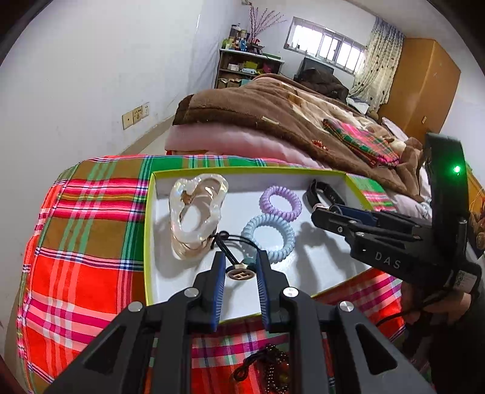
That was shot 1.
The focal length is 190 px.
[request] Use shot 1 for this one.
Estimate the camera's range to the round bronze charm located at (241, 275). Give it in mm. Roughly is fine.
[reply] 125 millimeters
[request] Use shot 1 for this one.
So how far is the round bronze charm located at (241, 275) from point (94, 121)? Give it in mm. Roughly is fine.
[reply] 935 millimeters
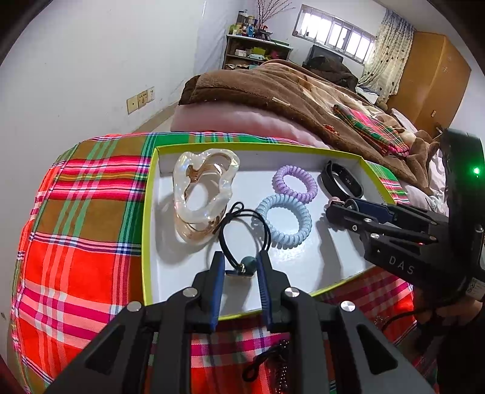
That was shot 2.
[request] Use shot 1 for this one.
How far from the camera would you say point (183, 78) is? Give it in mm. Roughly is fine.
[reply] 1205 millimeters
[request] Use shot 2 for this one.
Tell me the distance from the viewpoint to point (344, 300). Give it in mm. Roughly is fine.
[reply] 132 millimeters
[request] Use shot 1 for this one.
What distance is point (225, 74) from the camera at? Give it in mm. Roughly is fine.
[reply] 1799 millimeters
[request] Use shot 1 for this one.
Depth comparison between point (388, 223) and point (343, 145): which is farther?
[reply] point (343, 145)
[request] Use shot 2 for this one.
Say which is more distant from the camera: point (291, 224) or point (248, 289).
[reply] point (291, 224)
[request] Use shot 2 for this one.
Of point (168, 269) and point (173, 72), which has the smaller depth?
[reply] point (168, 269)
